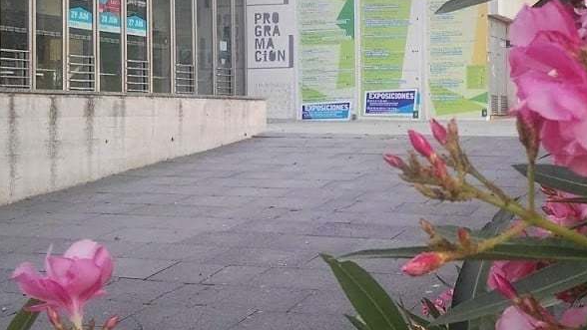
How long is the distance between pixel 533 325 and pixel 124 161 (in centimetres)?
1173

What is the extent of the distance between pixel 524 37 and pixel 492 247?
5.2 inches

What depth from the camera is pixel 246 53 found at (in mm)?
20319

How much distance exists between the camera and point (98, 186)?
36.6 feet

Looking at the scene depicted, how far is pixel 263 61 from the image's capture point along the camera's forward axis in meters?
20.4

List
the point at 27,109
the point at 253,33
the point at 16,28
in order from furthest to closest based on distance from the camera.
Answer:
the point at 253,33
the point at 16,28
the point at 27,109

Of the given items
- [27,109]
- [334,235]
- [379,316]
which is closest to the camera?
[379,316]

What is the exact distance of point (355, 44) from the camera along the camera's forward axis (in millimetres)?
20096

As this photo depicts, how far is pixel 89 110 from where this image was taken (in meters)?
11.6

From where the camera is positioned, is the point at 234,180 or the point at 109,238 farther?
the point at 234,180

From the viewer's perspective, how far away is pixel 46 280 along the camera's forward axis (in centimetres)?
91

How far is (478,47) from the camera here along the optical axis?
1912cm

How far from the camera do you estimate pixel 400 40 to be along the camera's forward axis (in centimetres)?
1984

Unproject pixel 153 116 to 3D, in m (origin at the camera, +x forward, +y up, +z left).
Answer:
(12.86, 0.65, 1.85)

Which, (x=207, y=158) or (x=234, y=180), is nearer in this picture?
(x=234, y=180)

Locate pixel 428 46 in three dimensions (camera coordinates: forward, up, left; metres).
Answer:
(19.64, 2.42, -2.75)

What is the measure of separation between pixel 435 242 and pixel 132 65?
15443mm

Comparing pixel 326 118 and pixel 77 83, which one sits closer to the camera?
pixel 77 83

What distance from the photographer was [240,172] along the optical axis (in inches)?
462

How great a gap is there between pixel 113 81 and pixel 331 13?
21.1ft

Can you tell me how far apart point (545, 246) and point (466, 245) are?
10cm

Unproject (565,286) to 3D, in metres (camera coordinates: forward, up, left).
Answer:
(0.70, -0.09, -0.20)

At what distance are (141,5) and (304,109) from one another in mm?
5571
